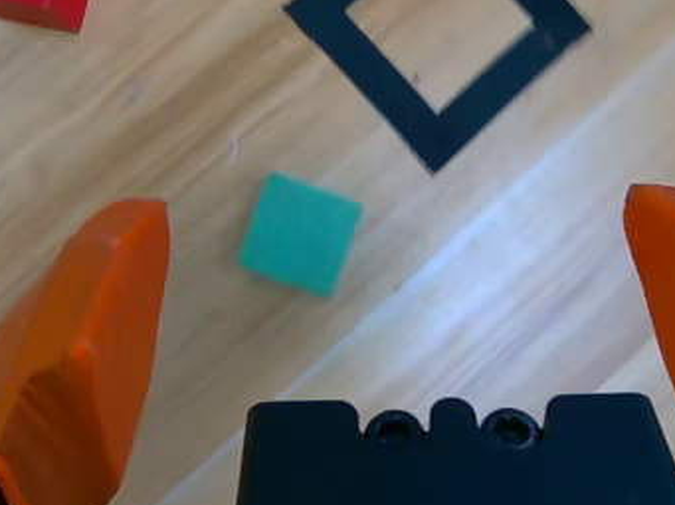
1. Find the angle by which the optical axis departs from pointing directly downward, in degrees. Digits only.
0
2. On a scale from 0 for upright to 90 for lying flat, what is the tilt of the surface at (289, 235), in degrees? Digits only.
88
